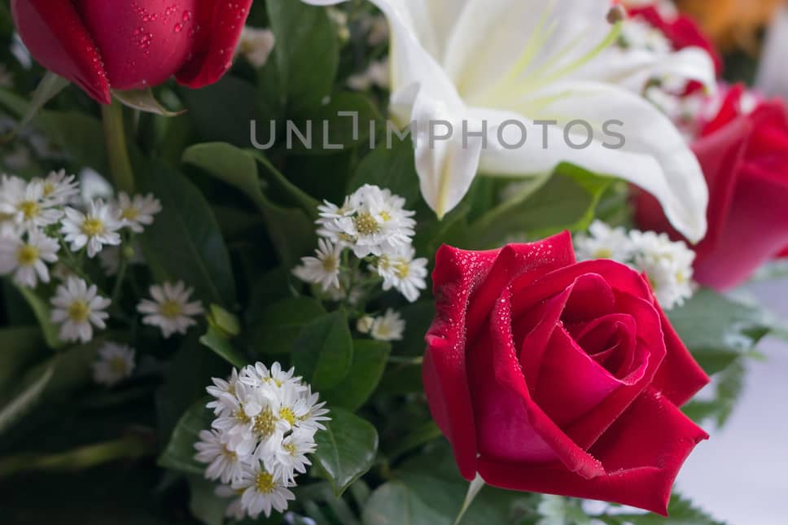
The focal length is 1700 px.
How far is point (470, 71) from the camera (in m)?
0.574
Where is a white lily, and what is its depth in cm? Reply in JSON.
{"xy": [512, 49], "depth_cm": 56.8}
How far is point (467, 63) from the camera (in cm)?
57.3
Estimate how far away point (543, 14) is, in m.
0.567
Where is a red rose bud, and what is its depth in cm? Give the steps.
Position in the image: (558, 374)
Opposite edges: (434, 273), (678, 470)
Size in pixels = √((678 - 434)² + (470 - 273)²) = 314 px
True size ≈ 8.3 cm
Distance from the camera = focal length · true size / size in pixels = 1700 · 8.3 / 314 = 44.9 cm
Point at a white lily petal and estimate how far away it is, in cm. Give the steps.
Position in the image: (623, 162)
Opposite edges: (475, 110), (704, 180)
Size in pixels = √((704 - 475)² + (180 - 110)²) = 239 px
True size ≈ 7.5 cm
Distance from the camera = focal length · true size / size in pixels = 1700 · 7.5 / 239 = 53.3 cm
